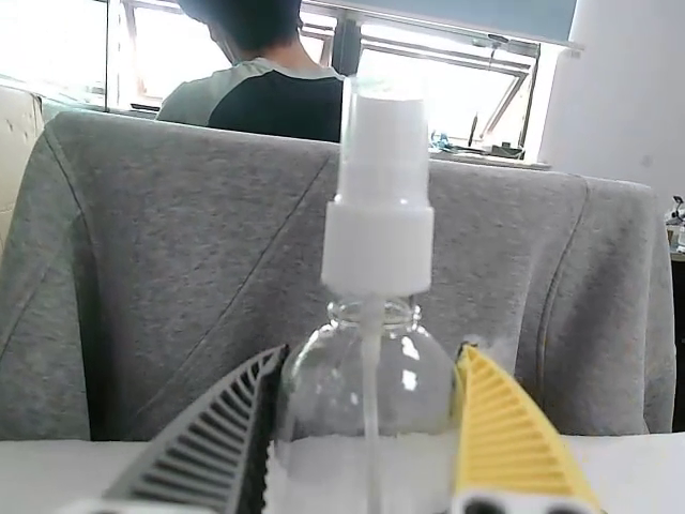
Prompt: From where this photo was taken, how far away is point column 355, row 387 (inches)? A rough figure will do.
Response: roughly 4 in

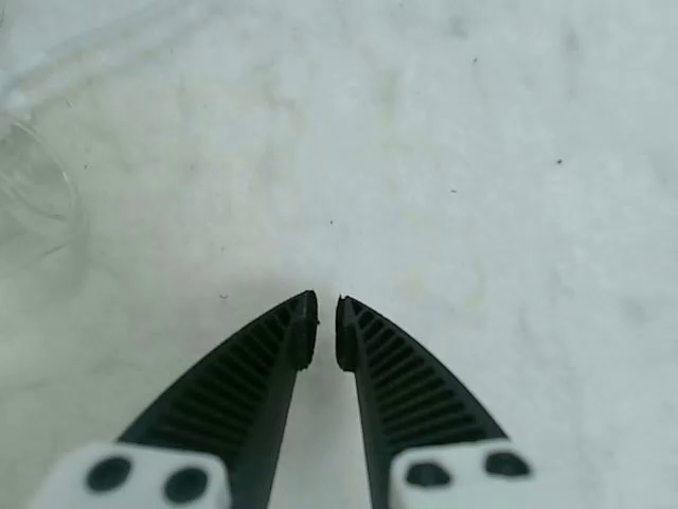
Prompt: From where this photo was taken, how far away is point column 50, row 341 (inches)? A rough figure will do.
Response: roughly 6 in

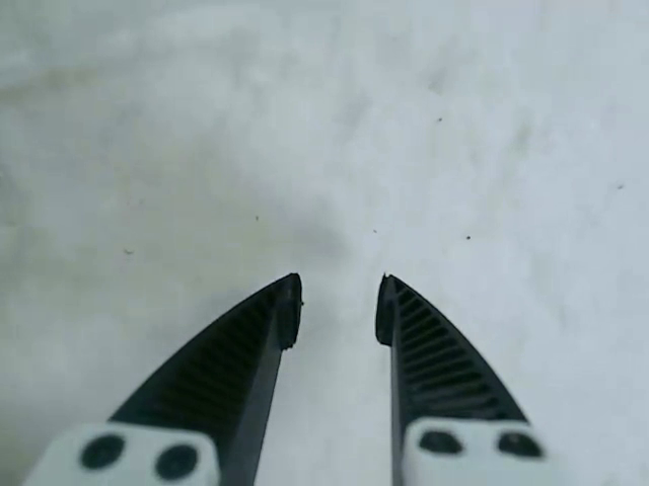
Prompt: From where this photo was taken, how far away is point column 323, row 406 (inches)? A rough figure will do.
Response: roughly 7 in

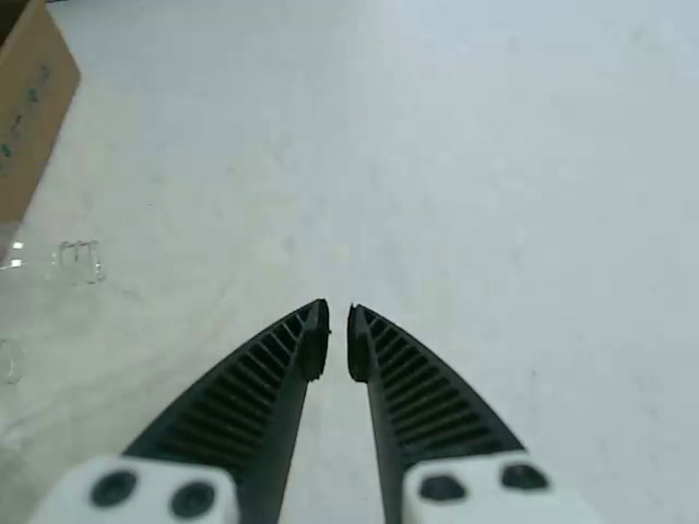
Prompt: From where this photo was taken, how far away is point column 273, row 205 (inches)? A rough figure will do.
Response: roughly 11 in

